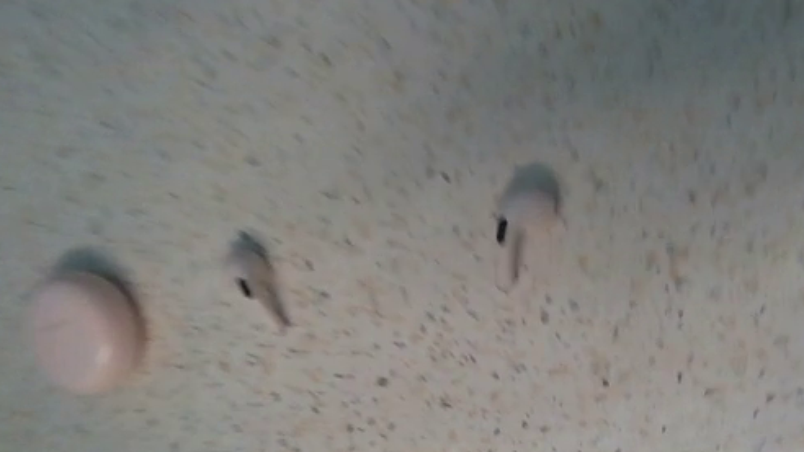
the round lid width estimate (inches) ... 1.7
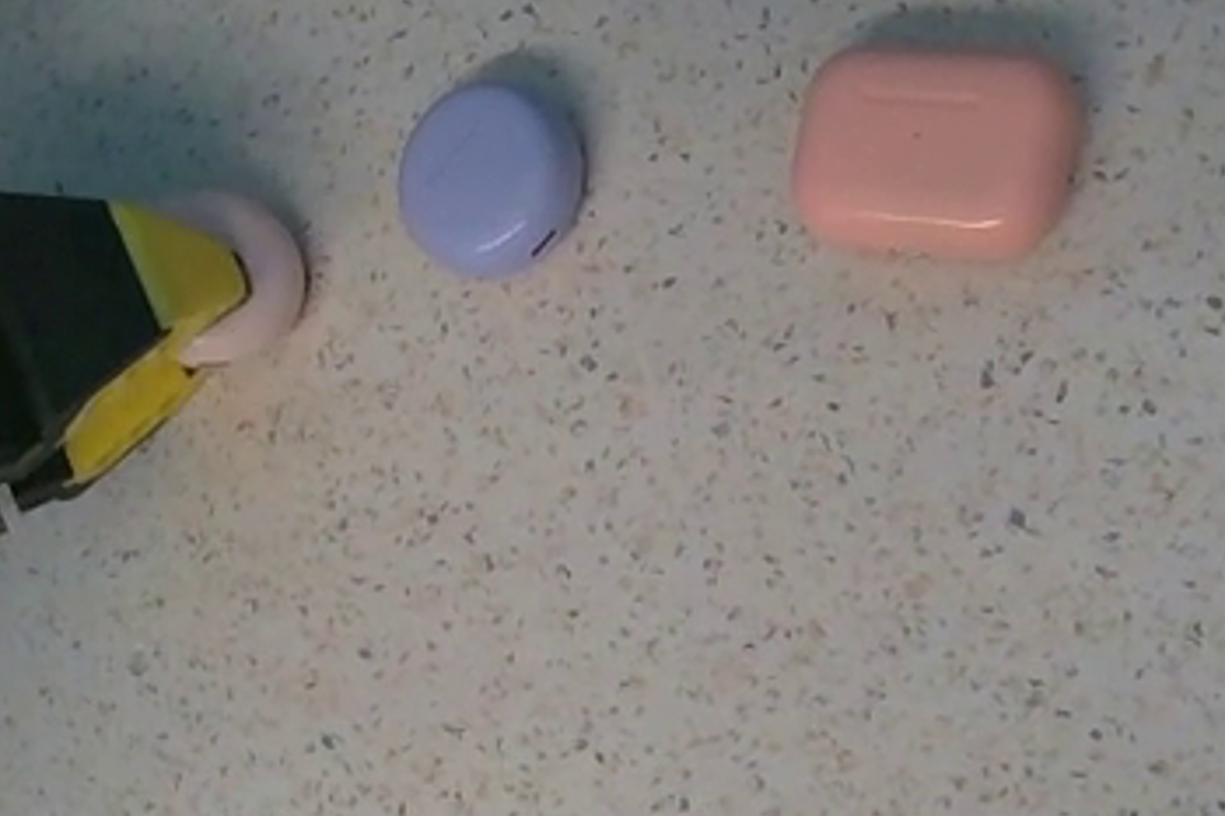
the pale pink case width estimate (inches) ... 2.3
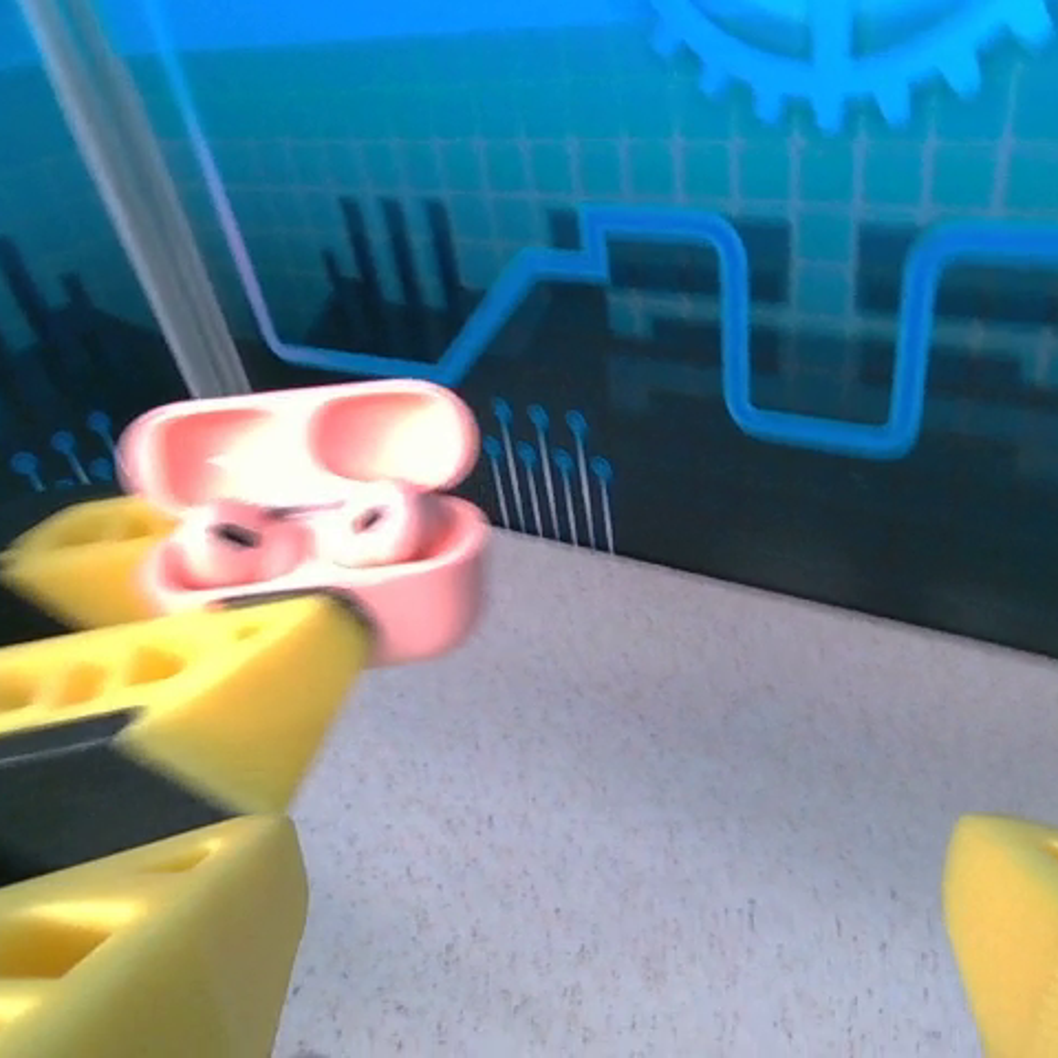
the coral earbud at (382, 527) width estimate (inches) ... 0.6
